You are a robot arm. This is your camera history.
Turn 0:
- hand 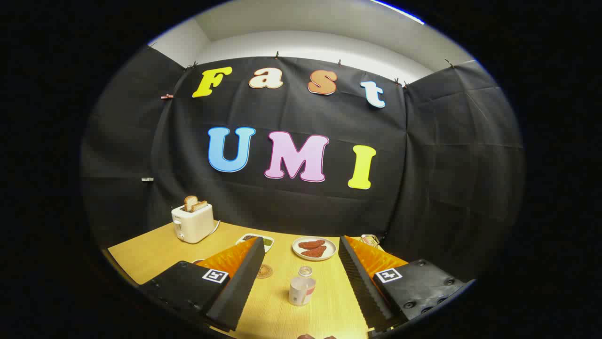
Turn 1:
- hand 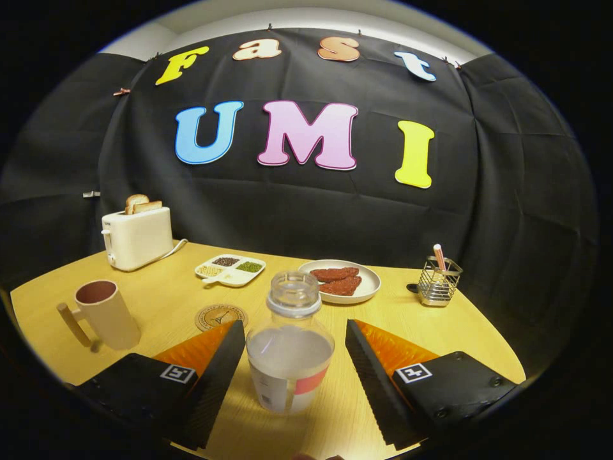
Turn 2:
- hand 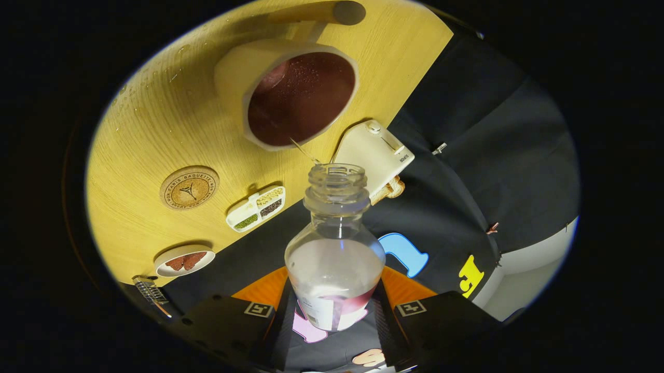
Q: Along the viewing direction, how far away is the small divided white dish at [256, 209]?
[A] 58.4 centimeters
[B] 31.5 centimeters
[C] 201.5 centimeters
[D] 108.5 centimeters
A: [B]
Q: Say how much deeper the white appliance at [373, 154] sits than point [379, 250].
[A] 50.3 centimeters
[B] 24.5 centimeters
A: [B]
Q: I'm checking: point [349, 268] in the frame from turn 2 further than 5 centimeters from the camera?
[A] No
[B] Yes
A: [B]
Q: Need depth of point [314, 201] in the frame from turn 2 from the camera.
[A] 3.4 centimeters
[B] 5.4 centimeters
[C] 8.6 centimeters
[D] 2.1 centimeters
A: [C]
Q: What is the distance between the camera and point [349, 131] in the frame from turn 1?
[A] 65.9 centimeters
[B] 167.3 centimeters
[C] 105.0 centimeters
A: [A]
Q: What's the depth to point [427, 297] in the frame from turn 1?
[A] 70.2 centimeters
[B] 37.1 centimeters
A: [B]
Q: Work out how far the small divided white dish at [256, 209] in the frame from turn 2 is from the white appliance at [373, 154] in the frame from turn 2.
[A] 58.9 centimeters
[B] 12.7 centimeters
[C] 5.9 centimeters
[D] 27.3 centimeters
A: [D]
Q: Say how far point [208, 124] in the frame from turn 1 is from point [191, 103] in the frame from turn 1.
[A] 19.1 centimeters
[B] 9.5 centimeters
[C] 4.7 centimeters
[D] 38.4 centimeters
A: [A]
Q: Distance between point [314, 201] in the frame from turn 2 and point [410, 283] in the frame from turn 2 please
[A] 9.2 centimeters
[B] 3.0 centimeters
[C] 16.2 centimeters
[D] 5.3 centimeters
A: [A]
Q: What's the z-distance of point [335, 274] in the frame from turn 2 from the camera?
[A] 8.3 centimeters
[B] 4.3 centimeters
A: [A]
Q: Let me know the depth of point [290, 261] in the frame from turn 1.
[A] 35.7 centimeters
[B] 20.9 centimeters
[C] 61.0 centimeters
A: [C]
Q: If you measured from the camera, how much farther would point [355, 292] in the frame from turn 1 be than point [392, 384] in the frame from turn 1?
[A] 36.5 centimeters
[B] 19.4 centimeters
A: [A]
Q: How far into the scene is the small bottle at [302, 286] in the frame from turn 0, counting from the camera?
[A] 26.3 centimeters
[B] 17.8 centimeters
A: [A]
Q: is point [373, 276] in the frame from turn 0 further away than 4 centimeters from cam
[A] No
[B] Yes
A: [B]
